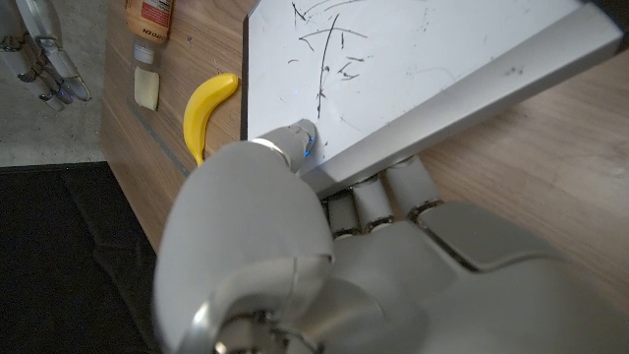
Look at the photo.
pixel of the orange-labelled bottle = (148, 18)
Euclidean the surface at (180, 77)–the surface at (85, 298) (m) = 0.452
camera depth of the surface at (71, 188) (m) = 0.647
